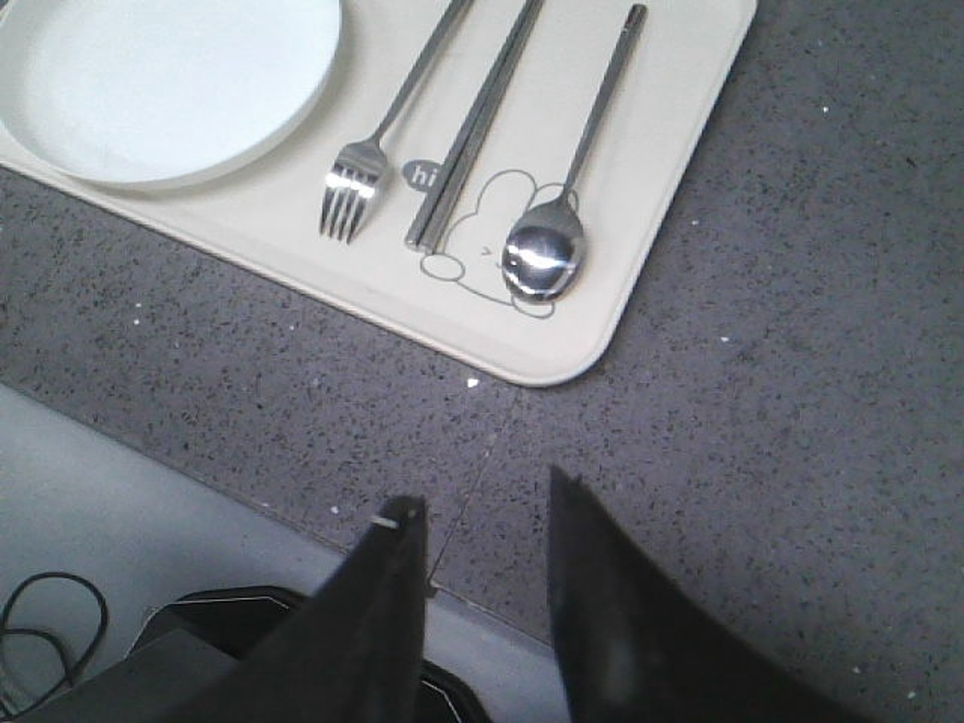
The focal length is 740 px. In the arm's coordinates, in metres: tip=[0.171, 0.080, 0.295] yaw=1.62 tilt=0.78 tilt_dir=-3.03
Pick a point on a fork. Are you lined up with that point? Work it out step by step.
Fork: at (369, 152)
Going straight down, the gripper lands at: (529, 626)
Gap right in the image ≈ -0.067 m
Gap up in the image ≈ 0.212 m
Image right, in the arm's axes = (cos(yaw), sin(yaw)) = (cos(1.62), sin(1.62)) = (-0.049, 0.999)
Image up, in the arm's axes = (-sin(yaw), cos(yaw)) = (-0.999, -0.049)
Move = gap right · image right + gap up · image up = -0.067 · (-0.049, 0.999) + 0.212 · (-0.999, -0.049) = (-0.209, -0.077) m
Target = tip + move = (0.171, 0.080) + (-0.209, -0.077) = (-0.038, 0.003) m
Distance to move = √((-0.209)² + (-0.077)²) = 0.223 m
Lined up (within 0.02 m)? 0.223 ≥ 0.02, so no
